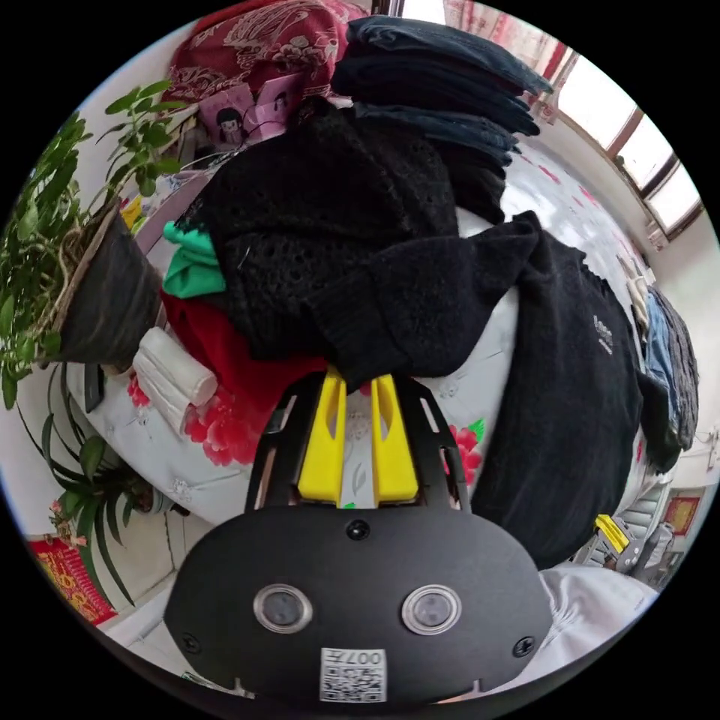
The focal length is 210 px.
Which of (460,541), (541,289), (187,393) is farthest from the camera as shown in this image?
(541,289)

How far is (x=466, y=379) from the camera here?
0.740ft

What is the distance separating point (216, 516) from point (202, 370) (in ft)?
0.577

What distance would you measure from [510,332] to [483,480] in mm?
193

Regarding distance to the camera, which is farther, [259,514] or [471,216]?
[471,216]

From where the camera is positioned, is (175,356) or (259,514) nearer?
(259,514)

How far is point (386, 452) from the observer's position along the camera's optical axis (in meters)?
0.074

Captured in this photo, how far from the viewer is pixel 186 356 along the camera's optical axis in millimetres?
179

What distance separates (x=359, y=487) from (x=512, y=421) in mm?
198

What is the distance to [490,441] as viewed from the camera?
218 millimetres

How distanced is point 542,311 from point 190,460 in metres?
0.504

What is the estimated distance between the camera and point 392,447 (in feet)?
0.249

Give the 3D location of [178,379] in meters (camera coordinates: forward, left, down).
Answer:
(0.168, 0.190, 0.012)

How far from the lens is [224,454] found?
0.192 m

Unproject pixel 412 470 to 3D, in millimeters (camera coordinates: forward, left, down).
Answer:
(68, -18, 36)

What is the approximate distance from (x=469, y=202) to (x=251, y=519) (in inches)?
17.93

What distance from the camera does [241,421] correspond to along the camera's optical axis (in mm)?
194

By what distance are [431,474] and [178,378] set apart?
238mm

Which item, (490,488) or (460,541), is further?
(490,488)

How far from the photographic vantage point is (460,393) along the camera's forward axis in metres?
0.222

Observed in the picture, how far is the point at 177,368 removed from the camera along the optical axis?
0.557ft

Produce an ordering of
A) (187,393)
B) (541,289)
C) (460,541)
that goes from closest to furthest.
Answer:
(460,541) < (187,393) < (541,289)

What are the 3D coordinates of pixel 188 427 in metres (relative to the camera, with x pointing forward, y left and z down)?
(0.188, 0.200, 0.069)
